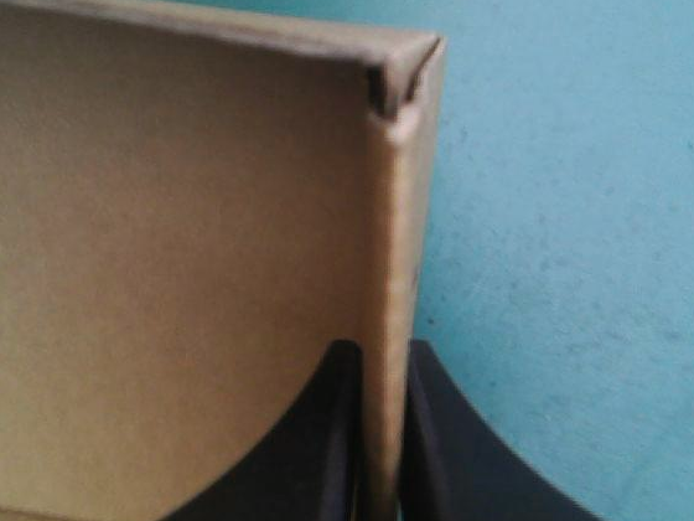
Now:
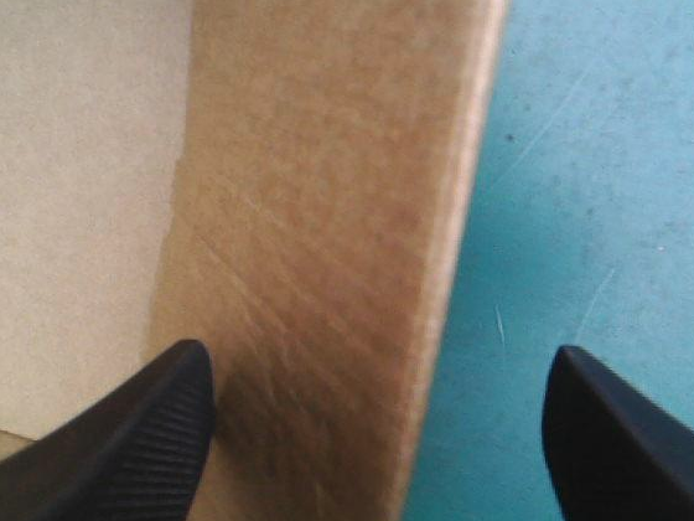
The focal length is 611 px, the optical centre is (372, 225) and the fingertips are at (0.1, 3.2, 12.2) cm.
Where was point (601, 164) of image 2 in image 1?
[500, 345]
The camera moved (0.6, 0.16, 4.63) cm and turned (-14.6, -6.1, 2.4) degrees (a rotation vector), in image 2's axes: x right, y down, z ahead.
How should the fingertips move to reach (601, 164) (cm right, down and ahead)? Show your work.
Match in image 1: (500, 345)
Lens distortion: small
Without the rotation = (500, 345) rotated by (14.6, 6.1, -2.4) degrees = (569, 182)
Shift in x = 569 - 601 = -32 px
Pixels from centre = 569 - 372 = 197 px
Depth = (focal length * move right - pixels from centre * move ahead) / shift = (611 * 0.6 - 197 * 4.63) / (-32) = (366.6 - 912.11) / (-32) = -545.51 / (-32) = 17.0 cm
Right of the camera = (x - centre x) * depth / focal length = (601 - 372) * 17.0 / 611 = 6.4 cm
Down from the camera = (y - centre y) * depth / focal length = (164 - 225) * 17.0 / 611 = -1.7 cm
Offset = (right, down, depth) - fingertips = (6.4, -1.7, 17.0) - (0.1, 3.2, 12.2) = (6.3, -4.9, 4.8) cm
Between the fingers? no
